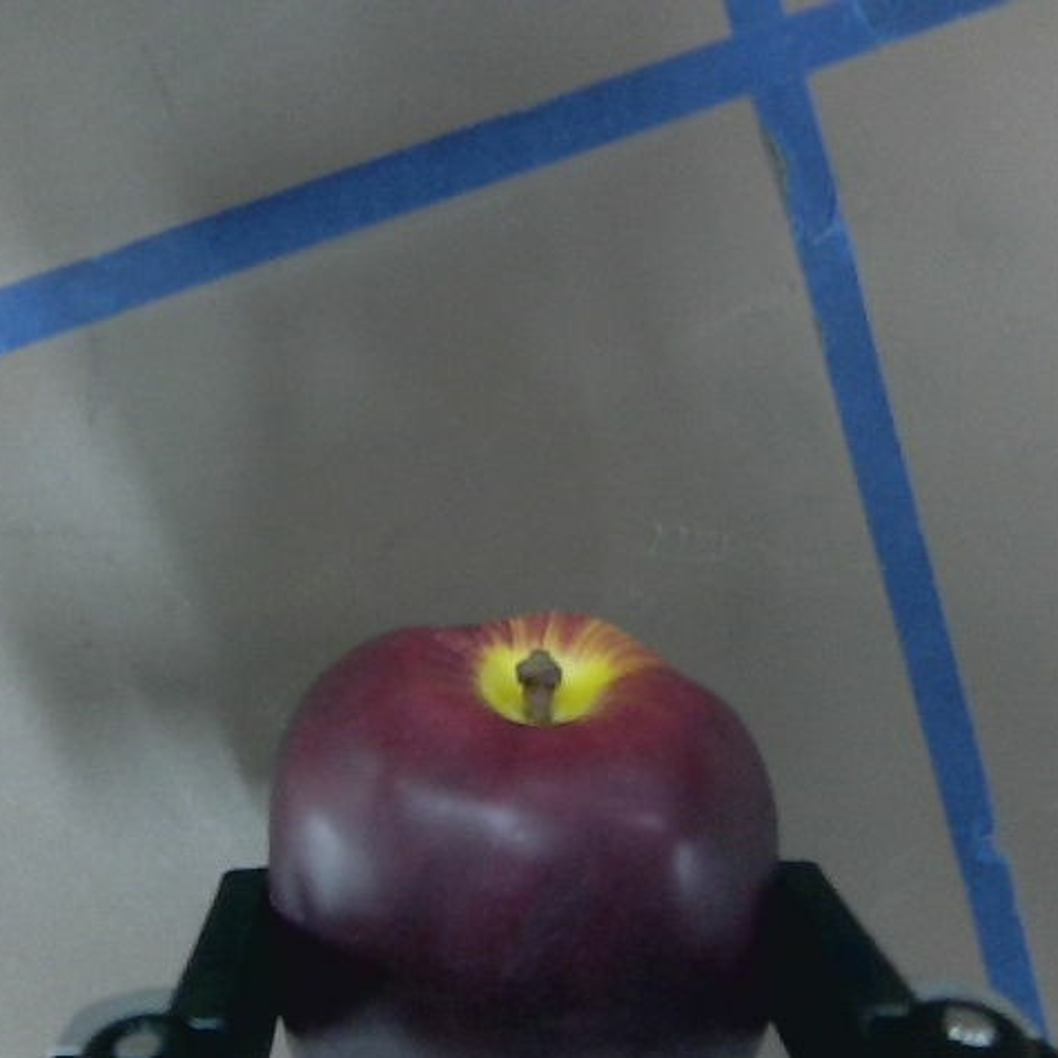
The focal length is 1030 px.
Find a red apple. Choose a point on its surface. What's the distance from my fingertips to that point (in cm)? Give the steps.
Where the fingertips would meet: pixel (516, 909), depth: about 16.0 cm
Red apple: pixel (522, 867), depth: about 12.9 cm
Ahead = object depth - fingertip depth = 12.9 - 16.0 = -3.1 cm
Right of the fingertips: about -0.2 cm
Down from the fingertips: about -1.6 cm
Distance = sqrt(ahead^2 + right^2 + down^2) = sqrt((-3.1)^2 + (-0.2)^2 + (-1.6)^2) = 3.5 cm
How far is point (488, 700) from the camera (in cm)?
15.3
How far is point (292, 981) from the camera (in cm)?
13.8
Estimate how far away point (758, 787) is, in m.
0.156
